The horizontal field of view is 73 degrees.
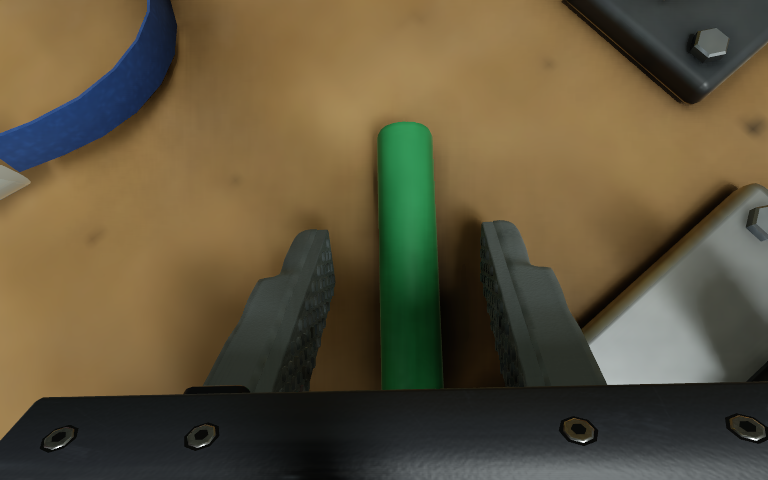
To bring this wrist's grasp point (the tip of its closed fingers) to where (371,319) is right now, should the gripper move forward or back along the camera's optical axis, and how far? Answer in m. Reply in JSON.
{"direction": "forward", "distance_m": 0.019}

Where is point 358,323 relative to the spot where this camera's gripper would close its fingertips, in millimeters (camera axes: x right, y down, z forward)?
(-16, 25, 19)

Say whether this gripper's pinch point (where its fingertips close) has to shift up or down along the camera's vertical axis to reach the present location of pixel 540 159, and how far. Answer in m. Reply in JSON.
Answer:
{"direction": "up", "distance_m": 0.034}

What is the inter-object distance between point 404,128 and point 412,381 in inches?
3.28

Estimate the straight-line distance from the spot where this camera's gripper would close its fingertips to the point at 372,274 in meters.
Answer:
0.03

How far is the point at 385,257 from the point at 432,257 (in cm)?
1.5

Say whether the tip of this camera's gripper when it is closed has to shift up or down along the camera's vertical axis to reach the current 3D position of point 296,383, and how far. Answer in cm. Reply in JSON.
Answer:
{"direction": "down", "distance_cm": 2.7}

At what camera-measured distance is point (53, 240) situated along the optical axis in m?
0.20

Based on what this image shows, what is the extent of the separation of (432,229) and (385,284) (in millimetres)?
24

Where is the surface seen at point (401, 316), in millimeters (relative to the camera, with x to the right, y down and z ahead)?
(5, 24, 163)

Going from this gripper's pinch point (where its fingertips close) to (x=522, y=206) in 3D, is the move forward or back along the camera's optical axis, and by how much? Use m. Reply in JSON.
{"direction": "forward", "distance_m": 0.024}

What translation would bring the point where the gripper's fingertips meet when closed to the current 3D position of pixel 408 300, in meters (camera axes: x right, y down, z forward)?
(0.001, 0.015, -0.001)

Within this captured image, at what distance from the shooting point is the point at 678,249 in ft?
0.55

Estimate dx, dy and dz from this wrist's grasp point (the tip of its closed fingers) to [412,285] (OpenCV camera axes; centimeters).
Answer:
(0.2, 1.0, 0.1)

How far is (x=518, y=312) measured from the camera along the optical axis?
0.373ft

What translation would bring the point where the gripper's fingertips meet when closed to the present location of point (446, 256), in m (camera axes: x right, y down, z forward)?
(0.015, 0.002, 0.022)

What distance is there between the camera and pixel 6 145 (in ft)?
0.54

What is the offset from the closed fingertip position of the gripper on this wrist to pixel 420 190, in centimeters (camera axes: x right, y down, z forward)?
(0.5, -2.1, 0.9)

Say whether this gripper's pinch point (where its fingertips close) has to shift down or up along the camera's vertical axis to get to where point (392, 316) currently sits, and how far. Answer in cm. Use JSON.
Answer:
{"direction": "down", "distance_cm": 2.0}

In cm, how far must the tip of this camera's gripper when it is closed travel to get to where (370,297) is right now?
2.9
